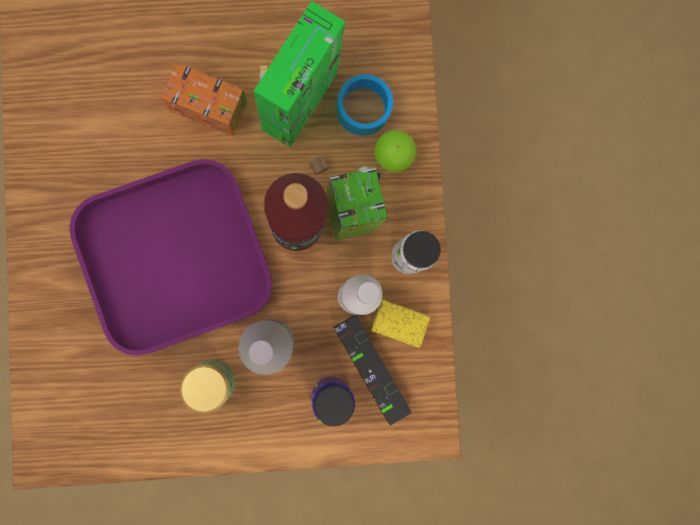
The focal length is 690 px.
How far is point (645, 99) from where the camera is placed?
194.0 centimetres

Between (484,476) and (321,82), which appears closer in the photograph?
(321,82)

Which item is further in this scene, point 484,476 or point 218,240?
point 484,476

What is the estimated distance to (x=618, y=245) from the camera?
1906mm

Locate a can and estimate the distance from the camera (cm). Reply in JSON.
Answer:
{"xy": [207, 385], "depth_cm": 103.7}

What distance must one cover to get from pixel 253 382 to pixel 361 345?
0.636ft

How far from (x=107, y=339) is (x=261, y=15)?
60.8 cm

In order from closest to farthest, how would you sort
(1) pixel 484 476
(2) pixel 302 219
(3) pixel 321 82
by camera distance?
(2) pixel 302 219 → (3) pixel 321 82 → (1) pixel 484 476

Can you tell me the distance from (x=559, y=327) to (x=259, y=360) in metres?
1.228

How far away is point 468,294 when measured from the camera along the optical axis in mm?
1867

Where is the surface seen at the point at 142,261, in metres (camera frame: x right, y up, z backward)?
(-0.348, 0.001, -1.148)

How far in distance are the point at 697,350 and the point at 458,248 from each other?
71.0cm

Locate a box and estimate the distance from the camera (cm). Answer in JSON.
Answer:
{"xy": [355, 203], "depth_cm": 99.5}

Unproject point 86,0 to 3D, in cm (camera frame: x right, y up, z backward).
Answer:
(-45.1, 45.0, -117.4)

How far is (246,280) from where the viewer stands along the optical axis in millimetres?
1158

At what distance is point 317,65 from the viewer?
97.5 centimetres

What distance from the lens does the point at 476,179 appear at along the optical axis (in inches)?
74.40

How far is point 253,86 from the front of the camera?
1.185 metres

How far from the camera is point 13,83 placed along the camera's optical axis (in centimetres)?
115.6

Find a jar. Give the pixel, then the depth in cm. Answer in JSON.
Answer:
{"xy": [416, 252], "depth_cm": 104.4}
